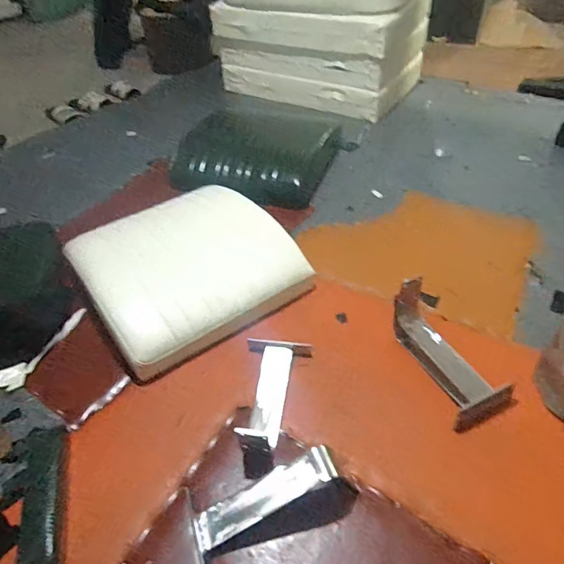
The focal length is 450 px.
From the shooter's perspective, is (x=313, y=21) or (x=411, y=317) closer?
(x=411, y=317)

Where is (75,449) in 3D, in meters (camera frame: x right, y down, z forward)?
(-0.402, 0.325, 0.873)

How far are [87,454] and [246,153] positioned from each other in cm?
107.2

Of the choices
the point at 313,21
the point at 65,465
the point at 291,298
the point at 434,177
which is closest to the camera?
the point at 65,465

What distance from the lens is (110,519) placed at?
85.6cm

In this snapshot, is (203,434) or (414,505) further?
(203,434)

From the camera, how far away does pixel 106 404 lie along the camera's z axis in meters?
0.974

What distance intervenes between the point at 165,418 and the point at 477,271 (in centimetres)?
103.4

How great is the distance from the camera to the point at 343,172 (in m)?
1.652

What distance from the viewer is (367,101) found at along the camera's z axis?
76.14 inches

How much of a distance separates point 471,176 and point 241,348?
1.108 meters

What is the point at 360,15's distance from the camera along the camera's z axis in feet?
5.705

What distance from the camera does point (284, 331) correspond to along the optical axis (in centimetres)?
109.5

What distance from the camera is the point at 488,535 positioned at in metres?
0.767

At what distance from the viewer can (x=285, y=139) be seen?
1562mm

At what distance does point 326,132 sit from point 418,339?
3.006 feet

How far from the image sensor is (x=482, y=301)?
1.407 m

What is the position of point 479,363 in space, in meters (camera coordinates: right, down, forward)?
(0.435, 0.178, 0.989)

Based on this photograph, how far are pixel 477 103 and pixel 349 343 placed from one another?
156.8cm

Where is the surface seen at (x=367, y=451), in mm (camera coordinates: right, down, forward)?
(167, 331, 877)

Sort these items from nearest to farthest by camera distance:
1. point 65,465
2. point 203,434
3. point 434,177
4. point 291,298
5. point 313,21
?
point 65,465
point 203,434
point 291,298
point 434,177
point 313,21

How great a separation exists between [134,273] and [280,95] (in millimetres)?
1419

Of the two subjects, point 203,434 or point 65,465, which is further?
point 203,434
